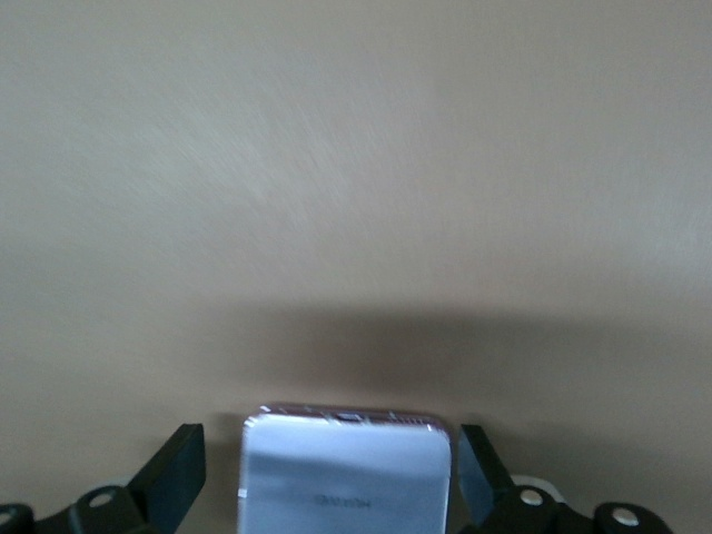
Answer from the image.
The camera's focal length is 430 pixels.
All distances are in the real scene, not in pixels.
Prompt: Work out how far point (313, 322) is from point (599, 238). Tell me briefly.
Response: Close to 11.2 centimeters.

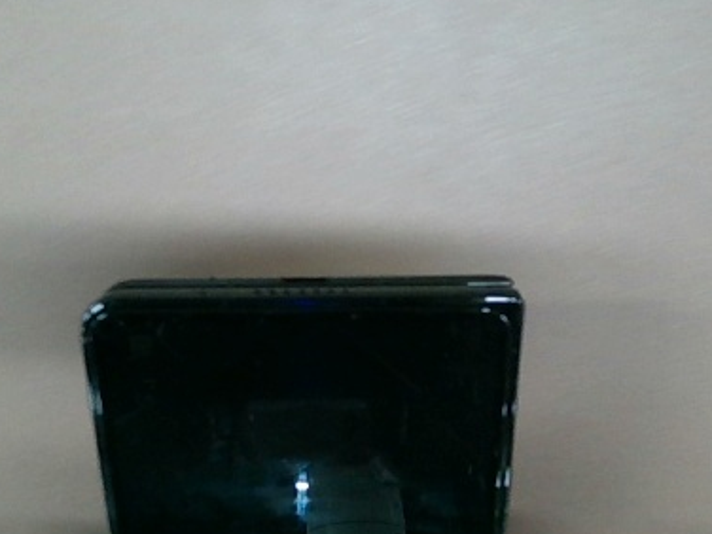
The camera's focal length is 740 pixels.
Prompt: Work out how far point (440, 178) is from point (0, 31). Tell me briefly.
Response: Close to 10.0 centimeters.

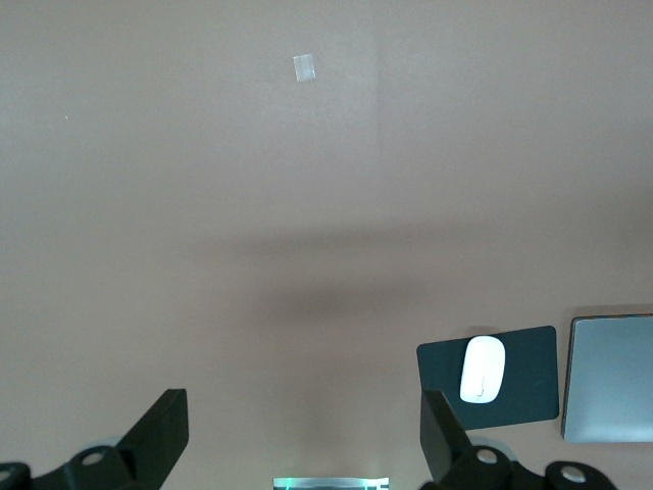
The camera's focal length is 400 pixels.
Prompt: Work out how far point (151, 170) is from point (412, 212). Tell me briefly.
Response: Close to 36.5 centimeters.

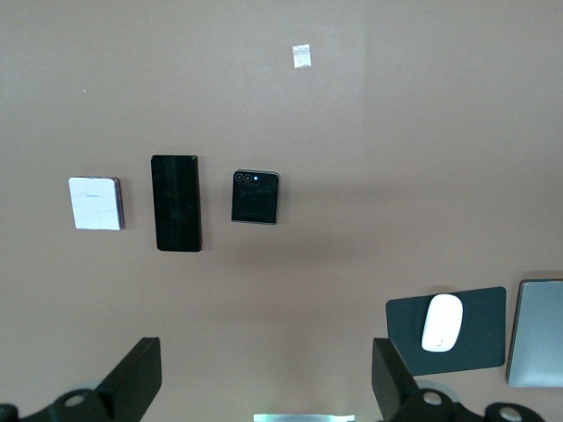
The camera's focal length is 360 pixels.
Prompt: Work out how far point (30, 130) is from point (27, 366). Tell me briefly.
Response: Close to 44.4 centimeters.

